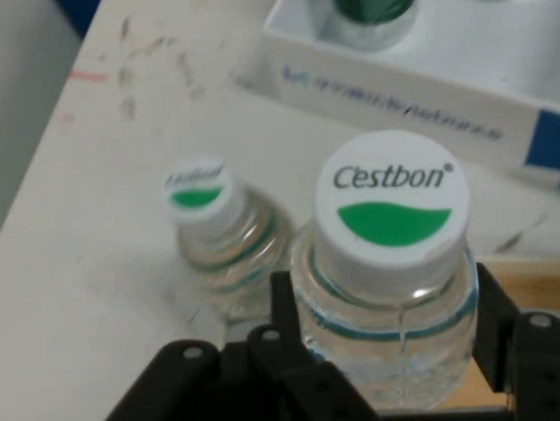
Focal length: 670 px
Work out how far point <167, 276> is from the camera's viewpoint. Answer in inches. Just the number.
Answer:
18.1
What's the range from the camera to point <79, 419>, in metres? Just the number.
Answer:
0.428
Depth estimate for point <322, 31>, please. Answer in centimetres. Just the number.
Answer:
51.3
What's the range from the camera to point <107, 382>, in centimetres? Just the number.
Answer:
43.5
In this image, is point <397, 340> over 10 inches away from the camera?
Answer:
No
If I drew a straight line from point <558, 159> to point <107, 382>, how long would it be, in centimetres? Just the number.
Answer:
31.4
